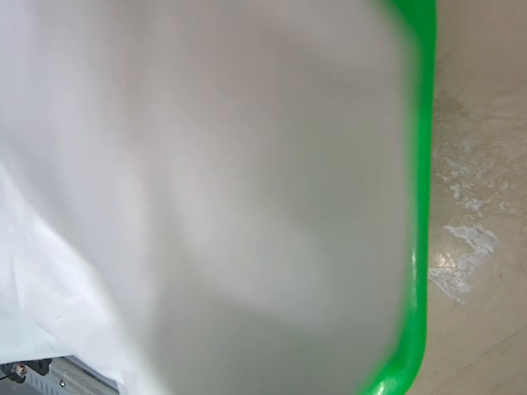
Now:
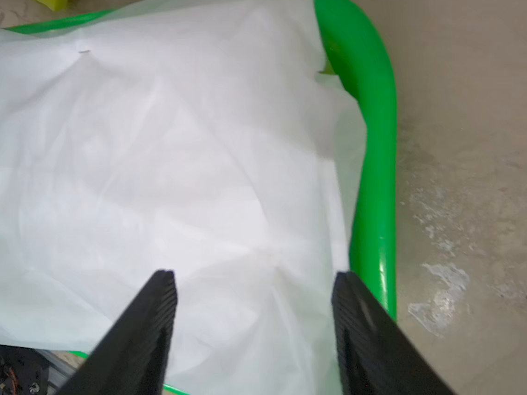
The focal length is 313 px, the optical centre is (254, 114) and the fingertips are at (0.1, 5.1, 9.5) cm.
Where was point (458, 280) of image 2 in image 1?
[485, 242]
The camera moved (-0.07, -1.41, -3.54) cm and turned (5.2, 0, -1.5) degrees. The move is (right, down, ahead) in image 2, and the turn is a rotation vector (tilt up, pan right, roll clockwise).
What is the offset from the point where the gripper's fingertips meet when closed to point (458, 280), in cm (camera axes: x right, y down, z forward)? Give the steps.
In image 1: (485, 242)
Lens distortion: small
Without the rotation = (485, 242) rotated by (-5.2, 0, 1.5) degrees = (491, 283)
Parallax in x = 491 - 458 = 33 px
Pixels from centre = 491 - 254 = 237 px
Depth = (focal length · move right - pixels from centre · move ahead) / parallax = (313 · (-0.07) - 237 · (-3.54)) / 33 = (-21.91 - (-838.98)) / 33 = 817.07 / 33 = 24.8 cm
Right of the camera ≈ 16.2 cm
Down from the camera ≈ 12.3 cm
Offset = (right, down, depth) - fingertips = (16.2, 12.3, 24.8) - (0.1, 5.1, 9.5) = (16.1, 7.2, 15.3) cm
Between the fingers? no
